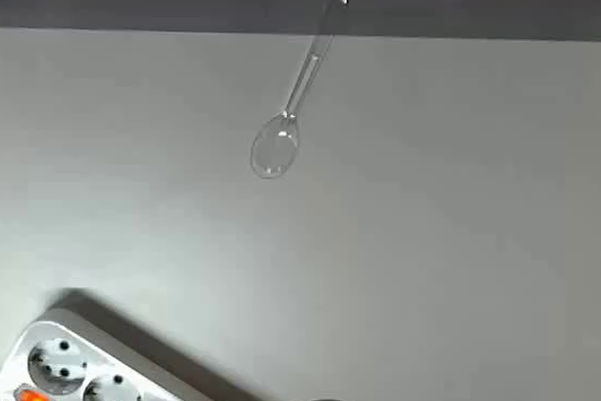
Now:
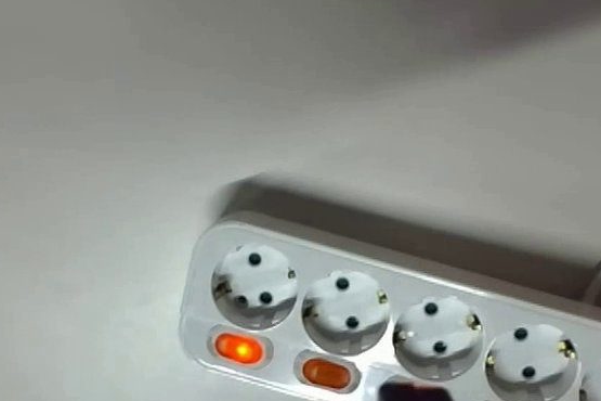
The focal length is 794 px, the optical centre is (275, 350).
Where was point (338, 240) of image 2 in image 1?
[122, 350]
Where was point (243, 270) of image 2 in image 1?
[54, 351]
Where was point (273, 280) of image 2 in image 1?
[73, 362]
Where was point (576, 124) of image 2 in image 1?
[293, 324]
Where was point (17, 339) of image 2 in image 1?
out of view
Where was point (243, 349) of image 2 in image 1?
out of view
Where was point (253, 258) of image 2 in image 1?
[63, 344]
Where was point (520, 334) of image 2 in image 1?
out of view
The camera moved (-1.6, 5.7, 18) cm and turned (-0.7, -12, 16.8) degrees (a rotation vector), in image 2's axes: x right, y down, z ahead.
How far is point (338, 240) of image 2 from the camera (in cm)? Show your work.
Match in image 1: (122, 350)
Lens distortion: small
With the camera's turn undone = (122, 350) rotated by (0.7, 12, -16.8) degrees = (293, 360)
Parallax in y = 360 − 240 = 120 px
Pixels from centre = 360 − 350 = 10 px
Depth = (focal length × move down − pixels from centre × move ahead) / parallax = (794 × 5.7 − 10 × 18) / 120 = (4525.8 − 180) / 120 = 4345.8 / 120 = 36.2 cm
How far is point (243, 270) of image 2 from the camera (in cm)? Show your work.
Match in image 1: (54, 351)
Lens distortion: small
With the camera's turn undone = (54, 351) rotated by (0.7, 12, -16.8) degrees = (231, 379)
Parallax in y = 379 − 270 = 109 px
Pixels from centre = 379 − 350 = 29 px
Depth = (focal length × move down − pixels from centre × move ahead) / parallax = (794 × 5.7 − 29 × 18) / 109 = (4525.8 − 522) / 109 = 4003.8 / 109 = 36.7 cm
